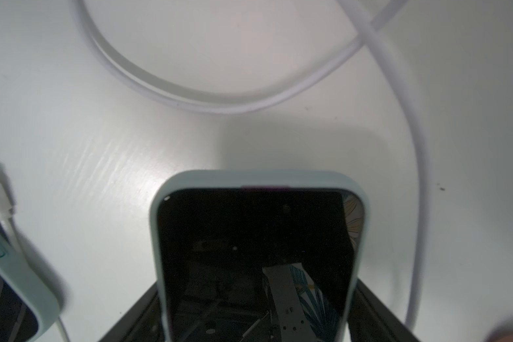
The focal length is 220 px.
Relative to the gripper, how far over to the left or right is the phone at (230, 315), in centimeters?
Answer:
Should be 1.1 cm to the left.
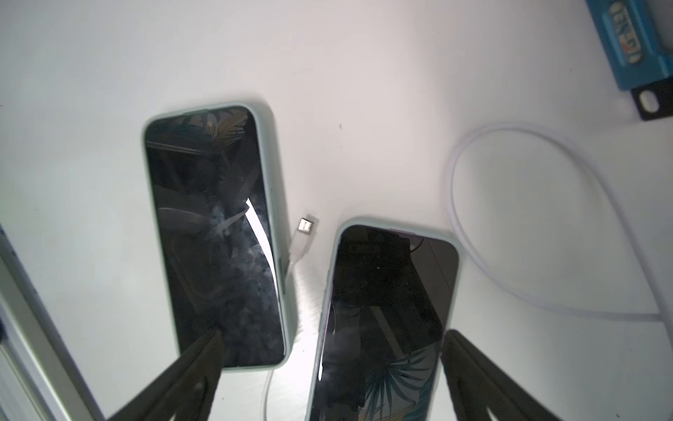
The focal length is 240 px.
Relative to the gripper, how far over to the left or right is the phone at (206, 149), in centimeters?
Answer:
Should be 7.3 cm to the left.
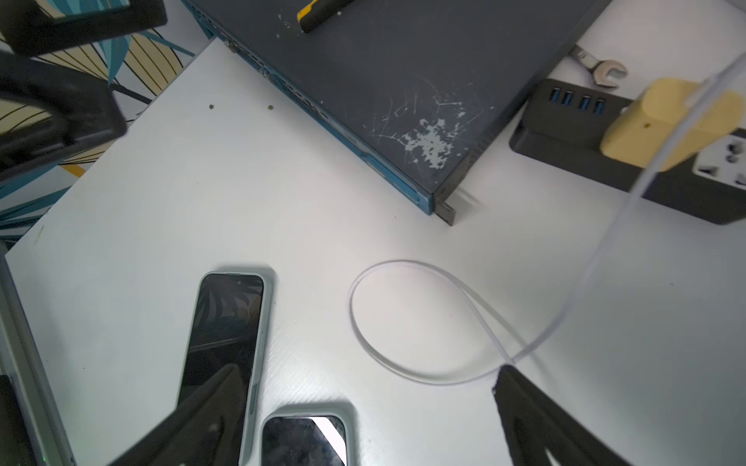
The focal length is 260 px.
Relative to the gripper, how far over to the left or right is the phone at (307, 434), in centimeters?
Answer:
Should be 4.7 cm to the left.
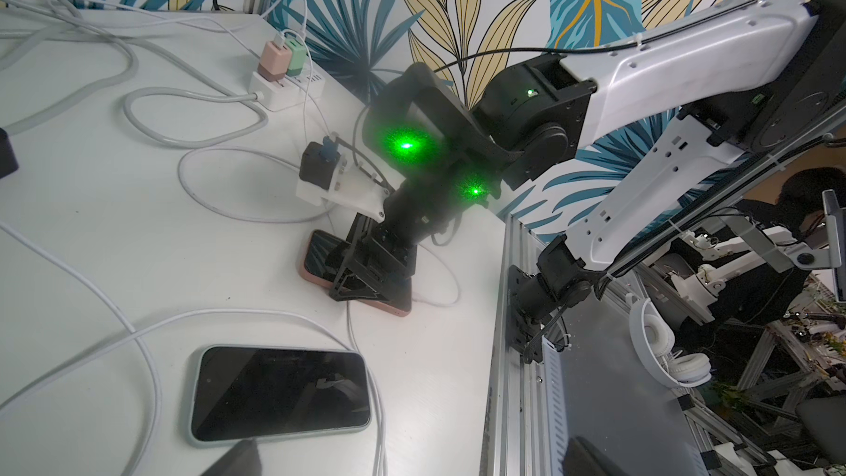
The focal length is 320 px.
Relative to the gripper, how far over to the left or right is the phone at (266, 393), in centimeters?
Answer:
Should be 12.4 cm to the left.
